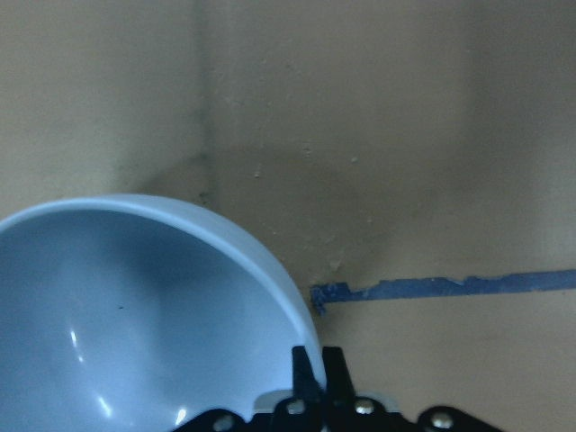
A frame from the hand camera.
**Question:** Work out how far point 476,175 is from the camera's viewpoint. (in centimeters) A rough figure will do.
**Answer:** 20

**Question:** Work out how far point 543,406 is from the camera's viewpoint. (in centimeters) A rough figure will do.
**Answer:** 22

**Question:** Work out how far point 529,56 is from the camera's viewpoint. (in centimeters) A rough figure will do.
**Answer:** 19

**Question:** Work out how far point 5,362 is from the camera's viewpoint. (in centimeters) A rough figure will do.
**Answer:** 15

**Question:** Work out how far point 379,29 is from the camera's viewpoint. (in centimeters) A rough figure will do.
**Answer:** 18

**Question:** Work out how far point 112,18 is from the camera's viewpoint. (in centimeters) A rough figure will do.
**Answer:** 18

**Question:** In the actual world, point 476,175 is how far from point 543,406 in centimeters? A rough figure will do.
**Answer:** 13

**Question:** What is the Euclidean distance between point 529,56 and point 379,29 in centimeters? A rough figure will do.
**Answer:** 7

